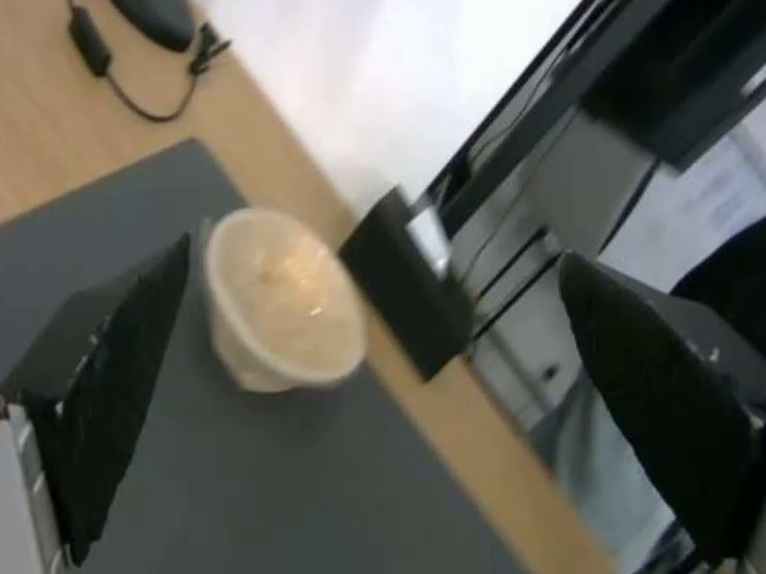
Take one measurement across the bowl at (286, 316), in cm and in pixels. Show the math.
True size ≈ 16.0 cm
Endpoints: (273, 211), (295, 388)
Size in pixels = √((295 - 273)² + (388 - 211)²) = 178 px
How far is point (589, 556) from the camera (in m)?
0.851
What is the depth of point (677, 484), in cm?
9.0
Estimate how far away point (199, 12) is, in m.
0.841
